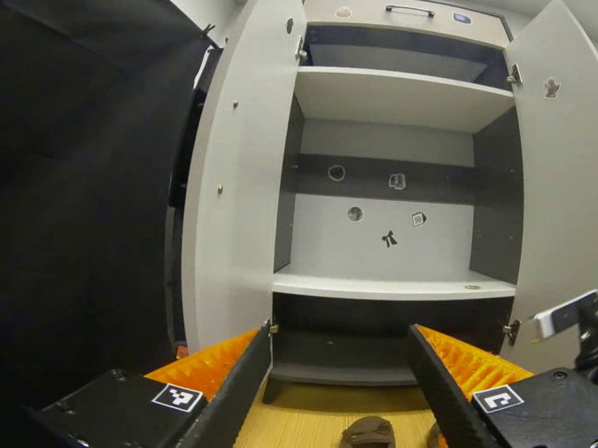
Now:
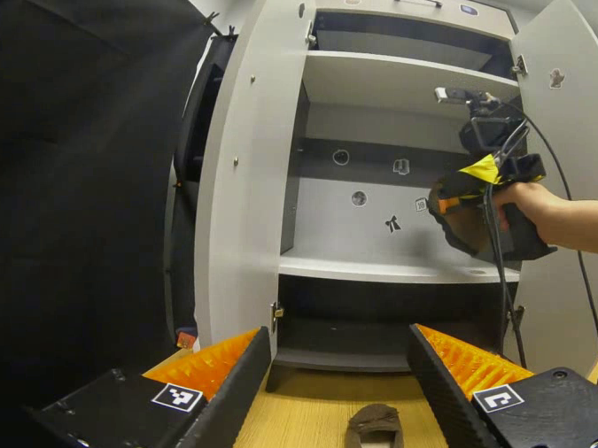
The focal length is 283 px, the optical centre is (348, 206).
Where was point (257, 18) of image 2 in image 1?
[240, 36]
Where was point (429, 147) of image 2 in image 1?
[425, 161]
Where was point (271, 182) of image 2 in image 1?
[263, 199]
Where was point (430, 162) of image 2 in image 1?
[426, 176]
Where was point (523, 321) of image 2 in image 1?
[518, 336]
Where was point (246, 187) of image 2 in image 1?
[234, 208]
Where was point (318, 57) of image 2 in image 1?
[309, 73]
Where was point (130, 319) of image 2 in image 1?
[130, 331]
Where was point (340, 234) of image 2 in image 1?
[336, 249]
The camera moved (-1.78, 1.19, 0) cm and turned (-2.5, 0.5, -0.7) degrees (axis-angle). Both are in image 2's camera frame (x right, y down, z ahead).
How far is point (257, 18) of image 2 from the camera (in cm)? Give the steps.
In image 1: (240, 36)
Lens distortion: too large to triangulate
Estimated depth ≈ 22.5 cm
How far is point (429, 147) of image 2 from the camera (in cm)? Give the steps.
In image 1: (425, 161)
Lens distortion: too large to triangulate
Estimated depth ≈ 76.0 cm
